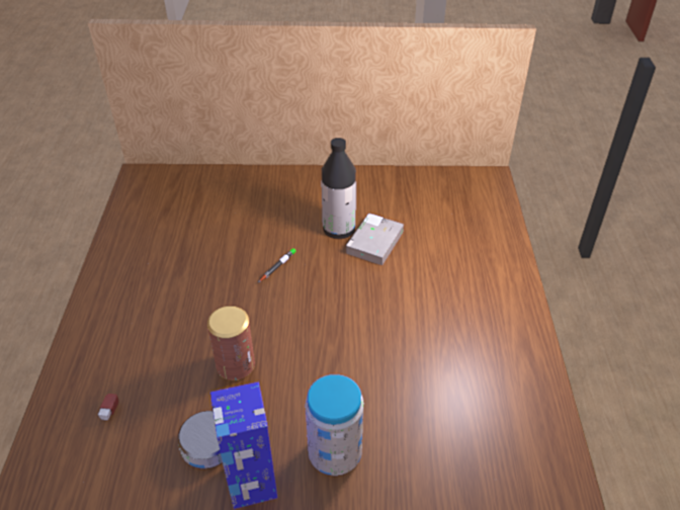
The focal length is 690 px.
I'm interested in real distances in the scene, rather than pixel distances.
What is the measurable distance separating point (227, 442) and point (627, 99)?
173.3cm

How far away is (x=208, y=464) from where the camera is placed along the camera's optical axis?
105.4cm

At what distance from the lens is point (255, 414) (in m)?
0.904

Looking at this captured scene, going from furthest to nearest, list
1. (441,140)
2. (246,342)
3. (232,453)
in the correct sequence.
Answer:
(441,140), (246,342), (232,453)

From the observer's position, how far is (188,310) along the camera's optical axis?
1.296 metres

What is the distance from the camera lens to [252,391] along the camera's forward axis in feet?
3.053

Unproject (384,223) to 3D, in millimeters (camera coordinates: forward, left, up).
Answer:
(1435, -92, 67)

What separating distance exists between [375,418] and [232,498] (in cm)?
26.3

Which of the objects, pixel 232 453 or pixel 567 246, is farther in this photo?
pixel 567 246

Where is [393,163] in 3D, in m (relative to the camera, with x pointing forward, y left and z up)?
(1.673, -0.129, 0.223)

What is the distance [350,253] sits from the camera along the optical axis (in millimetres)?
1397

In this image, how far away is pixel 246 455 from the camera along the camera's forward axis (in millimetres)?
927

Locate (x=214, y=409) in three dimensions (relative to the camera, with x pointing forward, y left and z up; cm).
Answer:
(91.1, 16.5, -20.2)

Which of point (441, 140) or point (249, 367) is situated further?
point (441, 140)

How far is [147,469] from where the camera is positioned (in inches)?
41.91

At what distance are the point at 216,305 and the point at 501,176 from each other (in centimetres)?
72.5

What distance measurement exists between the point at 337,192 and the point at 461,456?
55.3 centimetres

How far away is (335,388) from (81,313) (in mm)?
569

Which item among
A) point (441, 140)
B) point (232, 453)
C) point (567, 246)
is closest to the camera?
point (232, 453)

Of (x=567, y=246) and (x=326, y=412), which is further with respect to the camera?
(x=567, y=246)

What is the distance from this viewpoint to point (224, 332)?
1.099 meters

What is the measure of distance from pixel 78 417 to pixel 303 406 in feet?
1.188

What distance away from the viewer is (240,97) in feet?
5.093
